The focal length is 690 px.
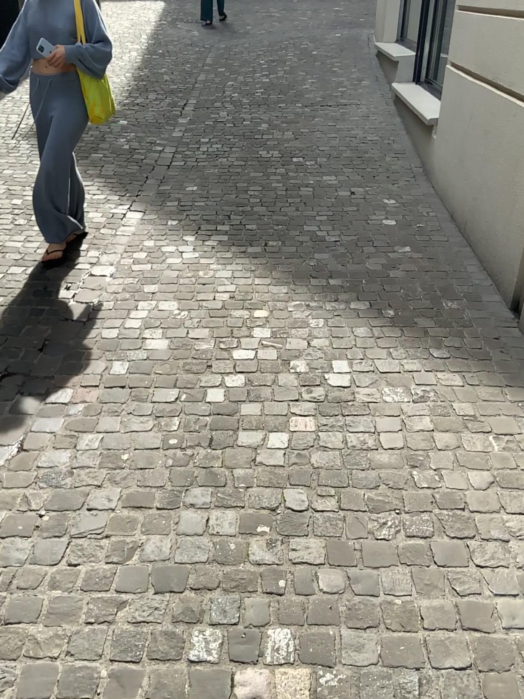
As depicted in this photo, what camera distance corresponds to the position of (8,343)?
313 cm

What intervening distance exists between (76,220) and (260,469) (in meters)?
2.18

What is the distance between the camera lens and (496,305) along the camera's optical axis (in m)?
3.46

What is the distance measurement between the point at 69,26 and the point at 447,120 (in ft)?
8.70

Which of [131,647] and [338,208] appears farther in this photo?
[338,208]

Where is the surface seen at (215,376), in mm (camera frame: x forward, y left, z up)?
(2867, 194, -110)

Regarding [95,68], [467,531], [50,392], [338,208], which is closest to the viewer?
[467,531]

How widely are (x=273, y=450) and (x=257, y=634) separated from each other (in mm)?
767

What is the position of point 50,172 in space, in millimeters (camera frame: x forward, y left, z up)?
(3757, 1156, 967)

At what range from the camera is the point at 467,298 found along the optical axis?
11.6 ft

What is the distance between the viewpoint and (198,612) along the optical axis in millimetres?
1814

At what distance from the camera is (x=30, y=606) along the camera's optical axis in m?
1.83

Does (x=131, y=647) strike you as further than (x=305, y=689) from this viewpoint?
Yes

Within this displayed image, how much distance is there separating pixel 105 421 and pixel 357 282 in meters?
1.69

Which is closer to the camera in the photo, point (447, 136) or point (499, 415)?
point (499, 415)

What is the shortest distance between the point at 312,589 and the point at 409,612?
0.85ft

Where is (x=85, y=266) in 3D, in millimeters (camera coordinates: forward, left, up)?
(3957, 1011, 478)

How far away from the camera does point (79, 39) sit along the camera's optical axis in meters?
3.66

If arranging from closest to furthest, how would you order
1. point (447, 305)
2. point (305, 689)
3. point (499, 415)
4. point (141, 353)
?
1. point (305, 689)
2. point (499, 415)
3. point (141, 353)
4. point (447, 305)

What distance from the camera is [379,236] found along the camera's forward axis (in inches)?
170

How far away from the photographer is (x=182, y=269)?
12.8 ft

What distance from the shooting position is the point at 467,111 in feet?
14.4

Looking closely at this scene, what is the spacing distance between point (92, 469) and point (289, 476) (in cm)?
66
